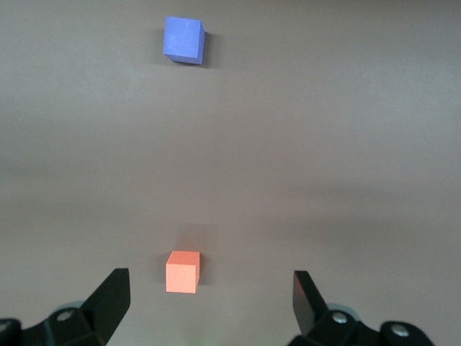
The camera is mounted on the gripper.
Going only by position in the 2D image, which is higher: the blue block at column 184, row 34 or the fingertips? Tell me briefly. The blue block at column 184, row 34 is higher in the 2D image.
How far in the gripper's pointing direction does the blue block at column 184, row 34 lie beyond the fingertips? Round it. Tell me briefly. 34 centimetres along the approach axis.
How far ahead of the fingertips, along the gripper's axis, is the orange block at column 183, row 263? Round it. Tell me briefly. Close to 39 centimetres.
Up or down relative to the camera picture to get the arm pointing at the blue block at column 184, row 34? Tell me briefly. Direction: up.
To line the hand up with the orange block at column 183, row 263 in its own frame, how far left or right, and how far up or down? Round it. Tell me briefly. Go 9 centimetres left and 17 centimetres down.
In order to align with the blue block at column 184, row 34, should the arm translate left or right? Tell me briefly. Pretty sure it's left.
